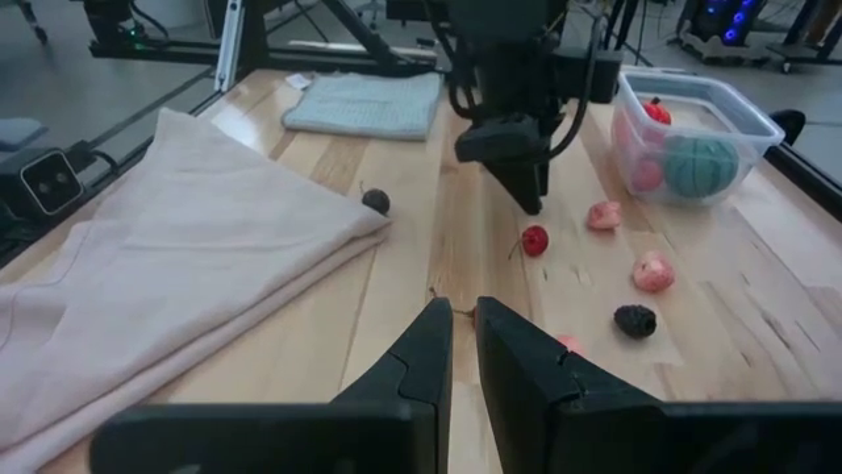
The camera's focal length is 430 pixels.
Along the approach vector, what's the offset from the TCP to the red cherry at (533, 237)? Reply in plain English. Counting only the direction the gripper points, the red cherry at (533, 237) is ahead of the jaw tips by 234 mm.
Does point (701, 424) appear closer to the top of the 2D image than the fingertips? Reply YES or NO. NO.
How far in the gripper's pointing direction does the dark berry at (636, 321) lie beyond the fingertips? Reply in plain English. Looking down the gripper's axis, the fingertips are behind the dark berry at (636, 321) by 151 mm.
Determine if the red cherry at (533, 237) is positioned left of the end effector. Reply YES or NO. NO
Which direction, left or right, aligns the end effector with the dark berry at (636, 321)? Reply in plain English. To bring the tool in line with the dark berry at (636, 321), nudge it right.
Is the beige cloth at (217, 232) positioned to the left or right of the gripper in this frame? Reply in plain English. With respect to the fingers, the beige cloth at (217, 232) is located on the left.
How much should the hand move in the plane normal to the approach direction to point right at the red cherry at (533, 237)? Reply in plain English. Aligning the claw with the red cherry at (533, 237) in the tool frame takes 80 mm right and 66 mm down.
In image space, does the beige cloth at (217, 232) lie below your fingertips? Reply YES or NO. NO.
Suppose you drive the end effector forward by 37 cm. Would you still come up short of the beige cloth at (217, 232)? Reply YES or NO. NO
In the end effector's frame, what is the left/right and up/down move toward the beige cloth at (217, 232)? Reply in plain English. The alignment correction needed for the beige cloth at (217, 232) in the end effector's frame is 180 mm left and 62 mm down.
